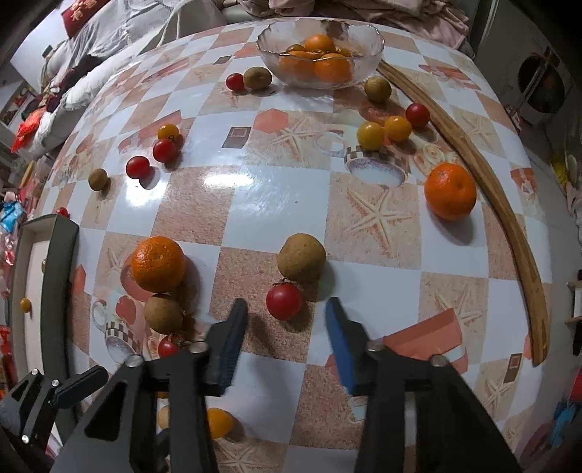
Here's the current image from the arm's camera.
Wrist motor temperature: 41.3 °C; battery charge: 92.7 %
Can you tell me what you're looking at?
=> Small red, orange and brown fruits are scattered over a checked tablecloth, with a clear bowl and a long wooden stick nearby and dark gripper fingers reaching in.
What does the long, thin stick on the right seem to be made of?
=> Wood
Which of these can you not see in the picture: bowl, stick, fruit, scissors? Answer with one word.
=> Scissors
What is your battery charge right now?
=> 92.7 %
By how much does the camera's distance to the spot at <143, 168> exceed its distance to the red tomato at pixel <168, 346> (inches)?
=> around 2 inches
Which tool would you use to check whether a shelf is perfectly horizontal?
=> A spirit level
